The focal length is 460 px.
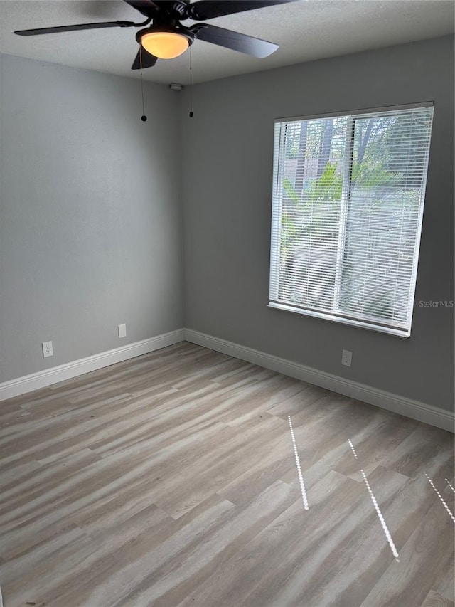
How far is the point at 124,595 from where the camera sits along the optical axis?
185cm

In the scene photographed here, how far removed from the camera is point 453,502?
2.38m

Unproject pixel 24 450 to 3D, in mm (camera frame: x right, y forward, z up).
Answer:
(-1235, 2830, -891)

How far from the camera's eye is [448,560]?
202 centimetres

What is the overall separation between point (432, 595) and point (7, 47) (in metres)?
3.74

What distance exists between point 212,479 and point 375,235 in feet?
6.26

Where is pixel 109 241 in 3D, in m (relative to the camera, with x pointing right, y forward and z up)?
(-1.01, 3.97, 0.53)

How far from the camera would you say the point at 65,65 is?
3432 millimetres

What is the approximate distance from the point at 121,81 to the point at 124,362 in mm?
2393

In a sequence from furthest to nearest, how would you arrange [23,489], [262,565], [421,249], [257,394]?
[257,394] > [421,249] > [23,489] > [262,565]

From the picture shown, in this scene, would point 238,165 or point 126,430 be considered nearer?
point 126,430

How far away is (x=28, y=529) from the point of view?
86.4 inches

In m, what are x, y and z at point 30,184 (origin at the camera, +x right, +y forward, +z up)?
(-1.44, 3.39, 0.87)

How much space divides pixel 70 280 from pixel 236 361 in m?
1.61

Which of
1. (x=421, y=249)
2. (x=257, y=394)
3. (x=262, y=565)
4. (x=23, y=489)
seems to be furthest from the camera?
(x=257, y=394)

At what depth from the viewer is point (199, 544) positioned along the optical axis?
2.11 meters

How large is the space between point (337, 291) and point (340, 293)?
1.1 inches

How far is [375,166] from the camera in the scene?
3111 millimetres

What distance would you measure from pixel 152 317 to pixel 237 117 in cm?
195

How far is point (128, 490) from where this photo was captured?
247 centimetres

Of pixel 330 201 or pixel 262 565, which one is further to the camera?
pixel 330 201

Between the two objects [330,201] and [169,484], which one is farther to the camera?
[330,201]

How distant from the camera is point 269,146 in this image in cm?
371
